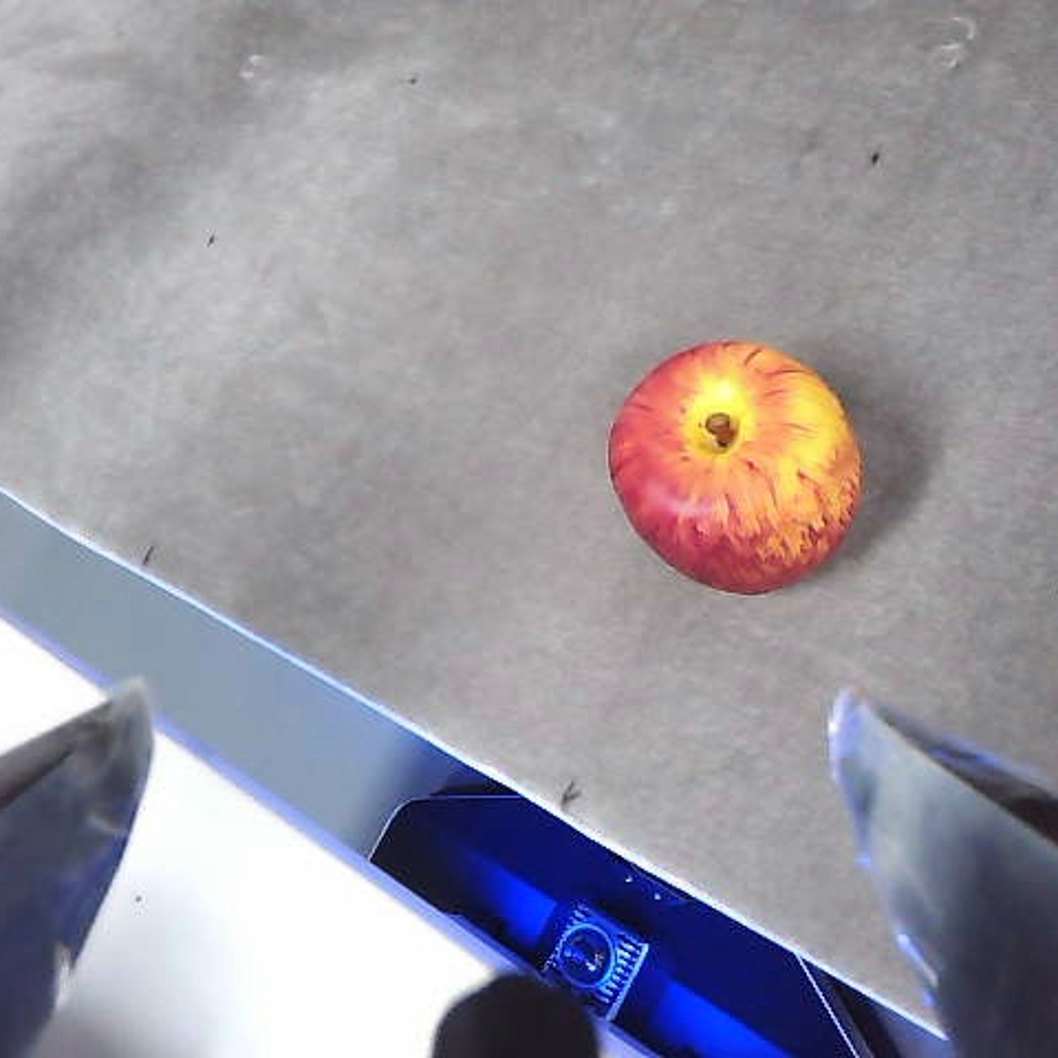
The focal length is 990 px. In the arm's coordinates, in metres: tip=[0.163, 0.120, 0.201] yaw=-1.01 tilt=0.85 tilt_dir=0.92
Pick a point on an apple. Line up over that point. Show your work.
Apple: pixel (737, 463)
Spot straight below the gripper: (729, 853)
Error right in the picture ≈ 0.021 m
Error up in the picture ≈ 0.095 m
Picture right, in the arm's axes = (cos(yaw), sin(yaw)) = (cos(-1.01), sin(-1.01)) = (0.532, -0.847)
Picture up, in the arm's axes = (-sin(yaw), cos(yaw)) = (0.847, 0.532)
Move = error right * picture right + error up * picture up = 0.021 * (0.532, -0.847) + 0.095 * (0.847, 0.532) = (0.092, 0.033) m
Goal = tip + move = (0.163, 0.120) + (0.092, 0.033) = (0.255, 0.153) m
Length of the move = sqrt(0.092^2 + 0.033^2) = 0.098 m
Lined up to begin with (within 0.02 m)? 0.098 >= 0.02, so no
